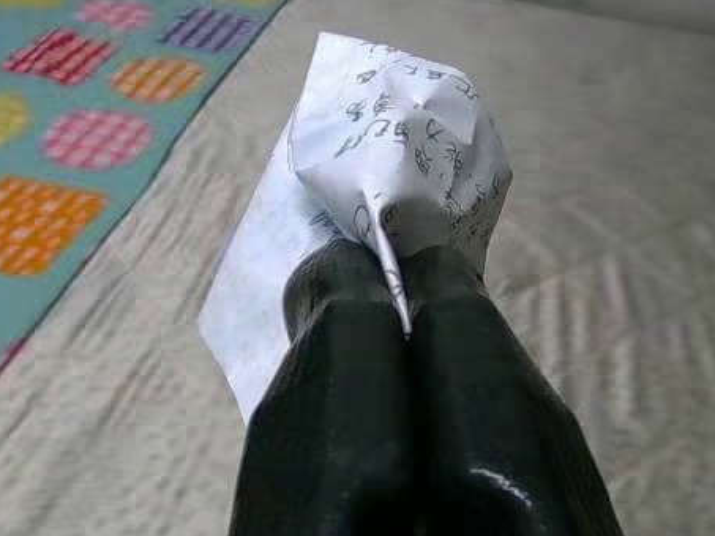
- Say the depth of the spot at (109,52). Roughly is fine.
- That's 90 centimetres.
- Which is the closer of the two, the spot at (403,120) or the spot at (52,85)?
- The spot at (403,120) is nearer the lens.
- How far into the scene is the spot at (660,451), counting from the camera? Roughly is fine.
- Looks like 53 centimetres.
- So how far away from us is the spot at (97,511) in this picture? Roughly is fine.
- About 44 centimetres from the camera.
